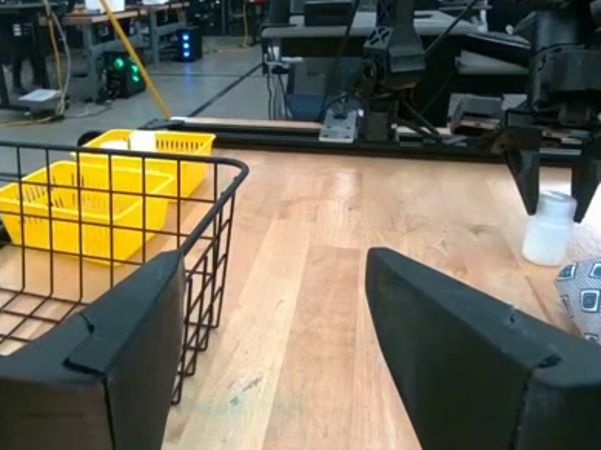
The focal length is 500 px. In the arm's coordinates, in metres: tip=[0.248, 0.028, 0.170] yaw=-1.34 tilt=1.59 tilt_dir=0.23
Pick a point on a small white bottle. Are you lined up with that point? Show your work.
Small white bottle: at (550, 225)
Where the gripper would land if it went straight down: below the picture
Offset right in the picture ≈ 0.269 m
Offset up in the picture ≈ 0.307 m
Picture right, in the arm's axes = (cos(yaw), sin(yaw)) = (cos(-1.34), sin(-1.34)) = (0.229, -0.973)
Picture up, in the arm's axes = (-sin(yaw), cos(yaw)) = (0.973, 0.229)
Move = offset right × picture right + offset up × picture up = 0.269 × (0.229, -0.973) + 0.307 × (0.973, 0.229) = (0.360, -0.191) m
New position = tip + move = (0.248, 0.028) + (0.360, -0.191) = (0.608, -0.163) m
Length of the move = √(0.360² + (-0.191)²) = 0.408 m
Lined up (within 0.02 m)? 0.408 ≥ 0.02, so no
